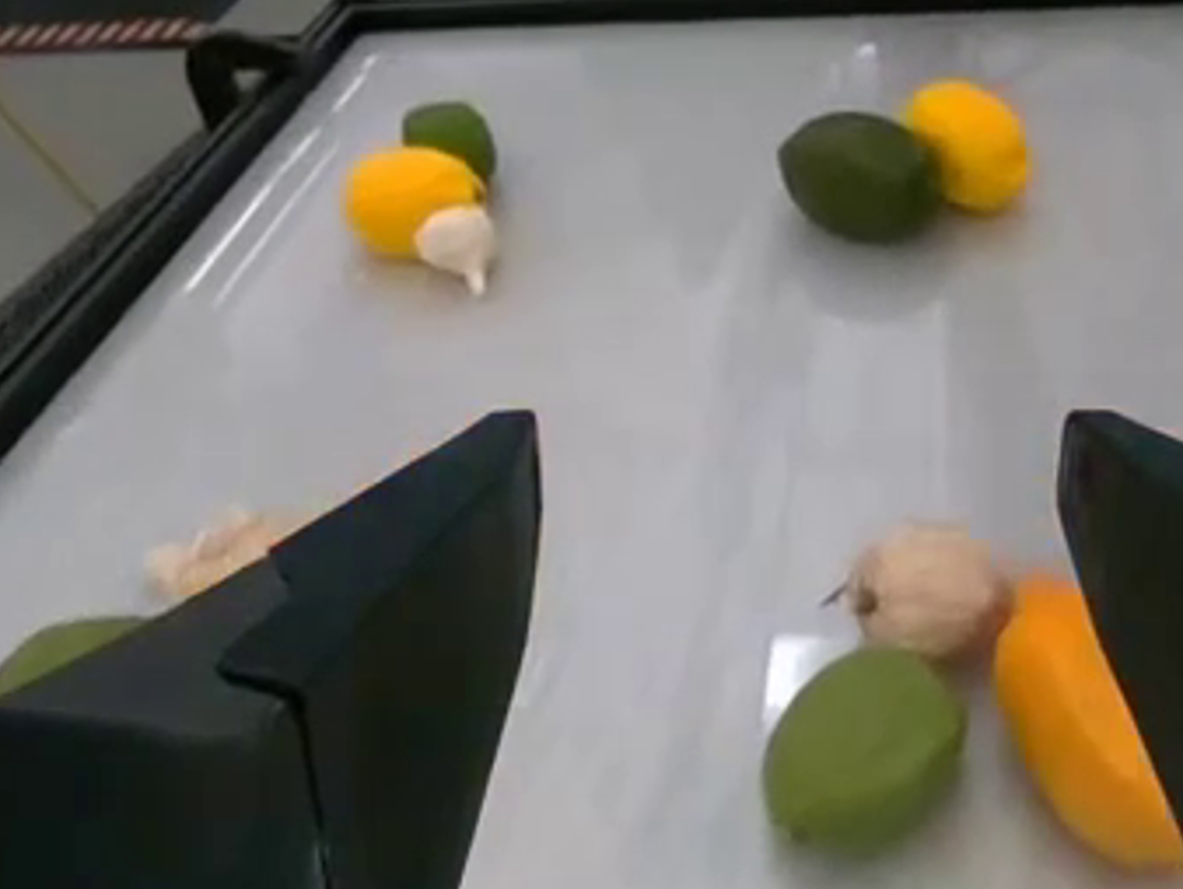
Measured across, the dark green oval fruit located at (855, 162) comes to 6.6 cm.
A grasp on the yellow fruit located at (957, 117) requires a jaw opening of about 4.0 cm.
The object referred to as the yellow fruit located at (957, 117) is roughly 6.2 cm long.
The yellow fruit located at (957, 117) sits 49.7 cm from the camera.
